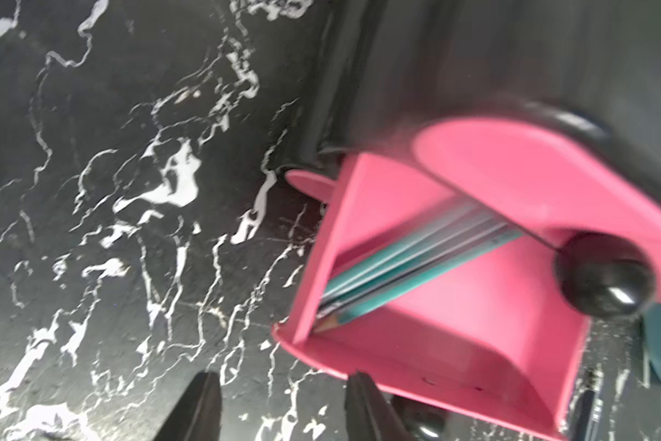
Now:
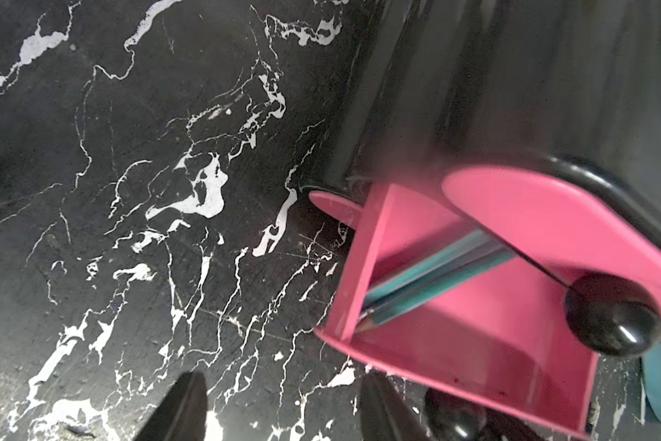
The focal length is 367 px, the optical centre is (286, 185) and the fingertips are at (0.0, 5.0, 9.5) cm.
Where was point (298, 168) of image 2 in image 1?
[274, 148]
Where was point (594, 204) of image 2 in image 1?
[576, 152]
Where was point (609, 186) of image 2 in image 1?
[591, 131]
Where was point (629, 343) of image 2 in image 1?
[621, 304]
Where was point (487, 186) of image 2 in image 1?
[459, 142]
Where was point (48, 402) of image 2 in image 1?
[21, 409]
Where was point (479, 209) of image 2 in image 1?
[453, 169]
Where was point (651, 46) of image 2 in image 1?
out of view
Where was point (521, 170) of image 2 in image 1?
[494, 120]
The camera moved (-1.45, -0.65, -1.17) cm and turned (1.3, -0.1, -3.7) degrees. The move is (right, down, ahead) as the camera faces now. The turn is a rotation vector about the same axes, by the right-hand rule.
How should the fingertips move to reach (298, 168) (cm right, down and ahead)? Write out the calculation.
In image 1: (274, 148)
Lens distortion: small
Without the rotation = (274, 148) rotated by (-1.3, 0.1, 3.7) degrees = (277, 156)
Disparity in x = 277 - 298 = -21 px
Pixels from centre = 277 - 286 = -9 px
Depth = (focal length * move right - pixels from centre * move ahead) / disparity = (367 * (-1.45) - (-9) * (-1.17)) / (-21) = (-532.15 - 10.53) / (-21) = -542.68 / (-21) = 25.8 cm
Right of the camera = (x - centre x) * depth / focal length = (298 - 286) * 25.8 / 367 = 0.8 cm
Down from the camera = (y - centre y) * depth / focal length = (168 - 185) * 25.8 / 367 = -1.2 cm
From the fingertips = (right, down, depth) - fingertips = (0.8, -1.2, 25.8) - (0.0, 5.0, 9.5) = (0.8, -6.2, 16.3) cm
Is that point where the fingertips would close? no
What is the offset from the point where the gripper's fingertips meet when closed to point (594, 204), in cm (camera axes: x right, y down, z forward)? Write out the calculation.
In image 1: (576, 152)
Lens distortion: small, but non-square pixels can throw off triangulation
Depth by eye ~ 11.0 cm
Right of the camera = (x - centre x) * depth / focal length = (594 - 286) * 11.0 / 367 = 9.2 cm
Down from the camera = (y - centre y) * depth / focal length = (204 - 185) * 11.0 / 367 = 0.6 cm
From the fingertips = (right, down, depth) - fingertips = (9.2, 0.6, 11.0) - (0.0, 5.0, 9.5) = (9.2, -4.4, 1.5) cm
Is that point where the fingertips would close? no
